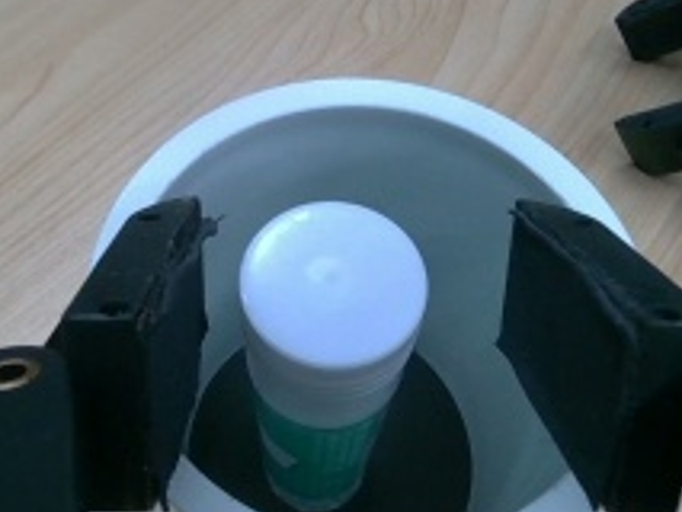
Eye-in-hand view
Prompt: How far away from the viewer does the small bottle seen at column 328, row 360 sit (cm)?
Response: The depth is 8.8 centimeters.

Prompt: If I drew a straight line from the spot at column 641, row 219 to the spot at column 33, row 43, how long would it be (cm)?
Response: Around 22.9 centimeters, point to point.

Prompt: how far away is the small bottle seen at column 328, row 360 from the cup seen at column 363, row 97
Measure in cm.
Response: Best guess: 5.6 centimeters.

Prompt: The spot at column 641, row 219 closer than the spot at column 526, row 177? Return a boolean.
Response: False

